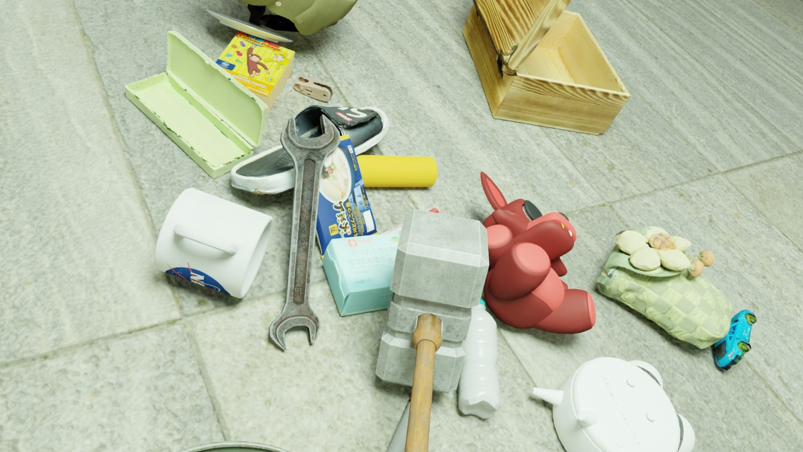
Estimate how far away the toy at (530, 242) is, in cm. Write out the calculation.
Edges: (482, 172), (589, 329)
Real size ≈ 23.7 cm
Apparent size = sqrt((589 - 482)^2 + (329 - 172)^2) = 190 px
Focal length ≈ 580 px
Depth = focal length * real size / apparent size = 580 * 23.7 / 190 = 72.3 cm
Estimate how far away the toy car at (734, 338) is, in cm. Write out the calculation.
Edges: (754, 314), (717, 367)
Real size ≈ 8.7 cm
Apparent size = sqrt((754 - 717)^2 + (367 - 314)^2) = 65 px
Depth = focal length * real size / apparent size = 580 * 8.7 / 65 = 77.6 cm
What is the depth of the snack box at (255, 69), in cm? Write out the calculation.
Edges: (228, 43), (285, 83)
Real size ≈ 10.2 cm
Apparent size = sqrt((285 - 228)^2 + (83 - 43)^2) = 70 px
Depth = focal length * real size / apparent size = 580 * 10.2 / 70 = 84.5 cm
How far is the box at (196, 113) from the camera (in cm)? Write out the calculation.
Edges: (150, 76), (250, 156)
Real size ≈ 16.4 cm
Apparent size = sqrt((250 - 150)^2 + (156 - 76)^2) = 128 px
Depth = focal length * real size / apparent size = 580 * 16.4 / 128 = 74.3 cm
